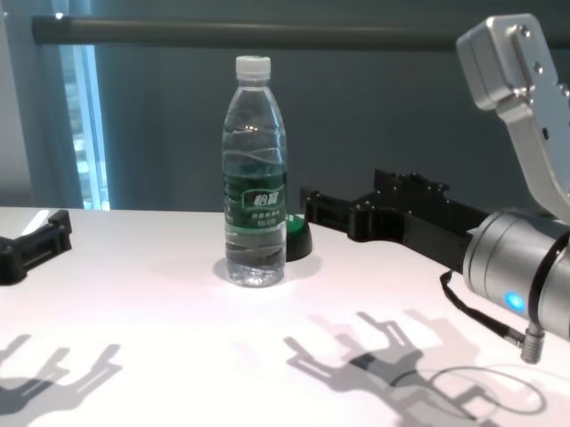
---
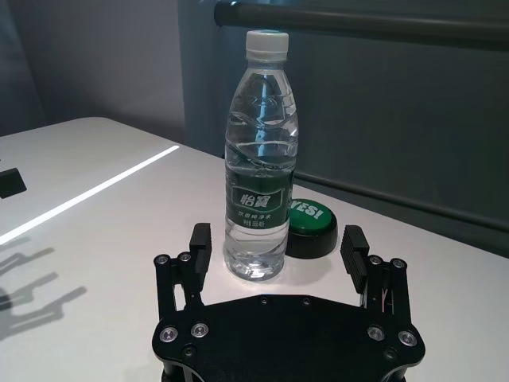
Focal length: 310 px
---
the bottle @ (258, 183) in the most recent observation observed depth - 264 millimeters.
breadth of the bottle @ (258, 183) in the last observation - 61 millimeters.
